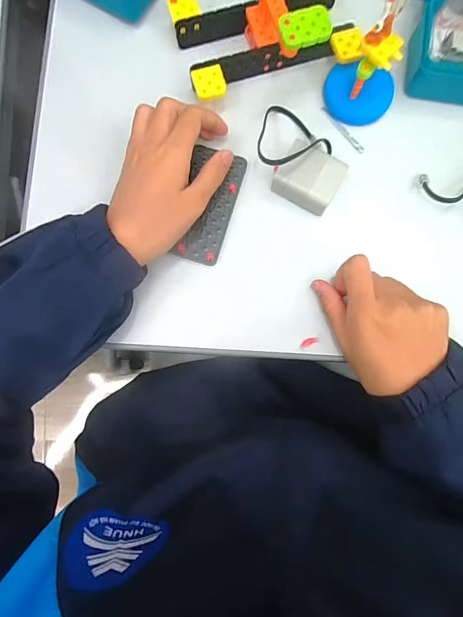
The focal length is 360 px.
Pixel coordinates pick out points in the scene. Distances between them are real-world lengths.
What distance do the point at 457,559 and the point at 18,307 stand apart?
1.129 feet

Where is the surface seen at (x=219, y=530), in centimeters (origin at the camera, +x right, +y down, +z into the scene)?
(-0.9, 16.0, 25.5)

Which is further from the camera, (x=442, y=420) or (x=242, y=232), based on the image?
(x=242, y=232)

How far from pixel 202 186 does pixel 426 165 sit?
0.671 feet

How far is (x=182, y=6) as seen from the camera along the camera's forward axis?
31.8cm

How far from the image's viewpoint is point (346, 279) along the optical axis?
27.2 cm

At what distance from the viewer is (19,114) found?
359mm

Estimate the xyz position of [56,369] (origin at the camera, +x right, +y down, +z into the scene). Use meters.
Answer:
(-0.130, 0.046, 0.269)

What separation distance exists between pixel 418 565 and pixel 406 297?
183mm

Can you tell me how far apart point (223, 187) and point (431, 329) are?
0.203m

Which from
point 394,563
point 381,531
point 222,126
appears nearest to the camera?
point 394,563

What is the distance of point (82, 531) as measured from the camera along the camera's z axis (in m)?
0.239

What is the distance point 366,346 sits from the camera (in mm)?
260

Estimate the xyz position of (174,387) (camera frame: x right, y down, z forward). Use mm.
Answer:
(-67, 94, 423)

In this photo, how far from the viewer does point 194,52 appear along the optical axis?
1.192ft

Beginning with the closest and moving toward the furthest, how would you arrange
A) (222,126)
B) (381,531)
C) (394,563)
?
(394,563) → (381,531) → (222,126)

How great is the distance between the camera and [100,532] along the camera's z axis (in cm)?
25.0

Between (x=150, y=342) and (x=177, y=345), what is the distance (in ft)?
0.076

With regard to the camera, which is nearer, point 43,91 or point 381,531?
point 381,531

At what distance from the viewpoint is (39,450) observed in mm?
867

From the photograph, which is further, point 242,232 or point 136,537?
point 242,232

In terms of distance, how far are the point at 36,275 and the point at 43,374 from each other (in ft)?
0.248

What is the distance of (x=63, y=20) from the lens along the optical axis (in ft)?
1.110
